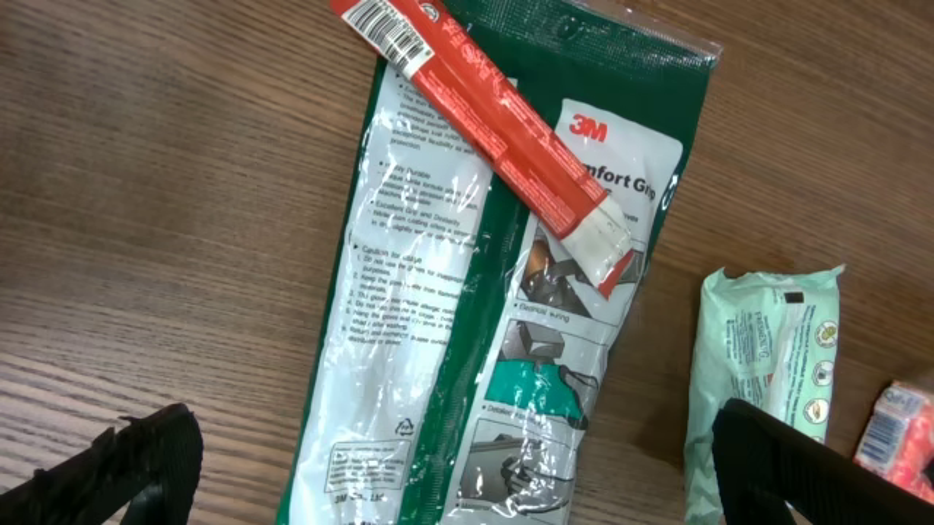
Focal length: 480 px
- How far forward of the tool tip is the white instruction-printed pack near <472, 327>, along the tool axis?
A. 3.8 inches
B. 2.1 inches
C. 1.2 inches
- A
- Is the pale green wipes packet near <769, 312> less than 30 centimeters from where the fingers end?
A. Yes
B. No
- A
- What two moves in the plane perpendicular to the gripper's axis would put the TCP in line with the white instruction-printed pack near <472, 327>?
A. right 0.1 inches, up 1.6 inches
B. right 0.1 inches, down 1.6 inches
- B
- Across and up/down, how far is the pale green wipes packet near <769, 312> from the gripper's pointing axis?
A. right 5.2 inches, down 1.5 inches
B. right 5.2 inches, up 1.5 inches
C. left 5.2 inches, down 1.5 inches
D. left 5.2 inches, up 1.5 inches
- A
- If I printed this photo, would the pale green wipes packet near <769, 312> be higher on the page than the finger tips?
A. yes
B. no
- A
